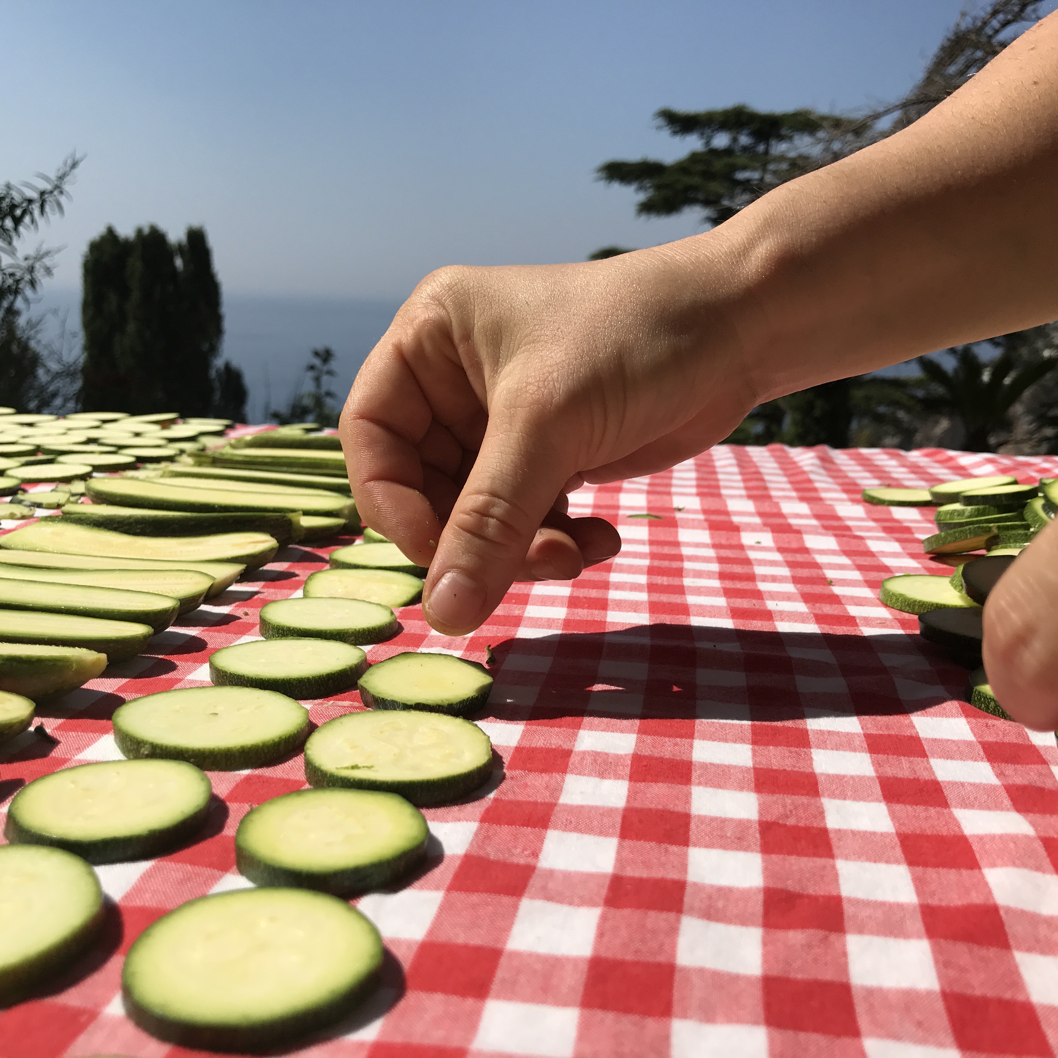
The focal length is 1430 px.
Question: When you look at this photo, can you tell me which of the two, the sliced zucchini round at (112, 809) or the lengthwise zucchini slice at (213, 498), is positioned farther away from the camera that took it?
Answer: the lengthwise zucchini slice

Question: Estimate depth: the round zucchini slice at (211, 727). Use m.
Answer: 0.403 m

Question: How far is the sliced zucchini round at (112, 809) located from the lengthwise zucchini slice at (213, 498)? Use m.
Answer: 0.297 m

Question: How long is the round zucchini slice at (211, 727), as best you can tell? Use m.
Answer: 0.054 m

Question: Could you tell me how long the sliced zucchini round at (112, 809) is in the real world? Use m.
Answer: 0.051 m

